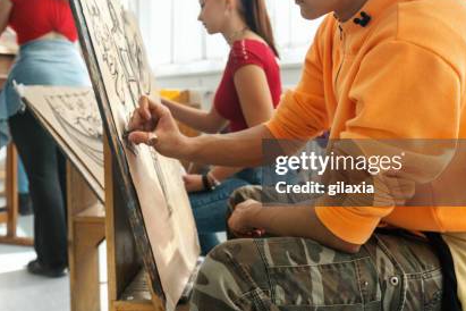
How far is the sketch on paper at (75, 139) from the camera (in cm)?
126.7
